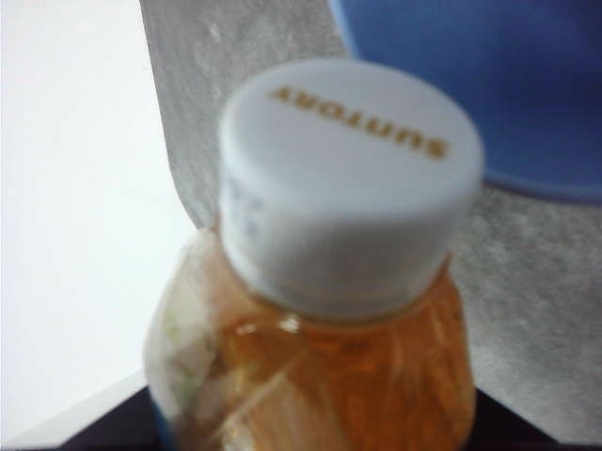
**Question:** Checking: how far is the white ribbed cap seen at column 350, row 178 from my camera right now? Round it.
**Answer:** Estimated at 16cm.

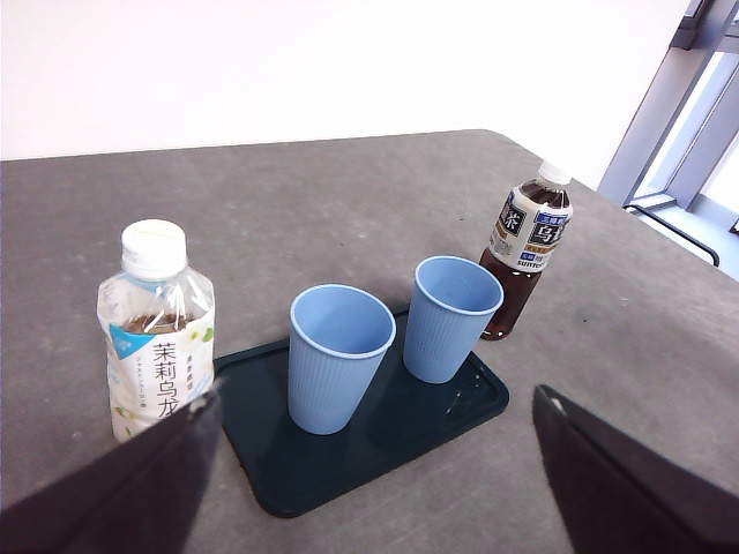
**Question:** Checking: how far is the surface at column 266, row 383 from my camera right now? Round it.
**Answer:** Estimated at 48cm.

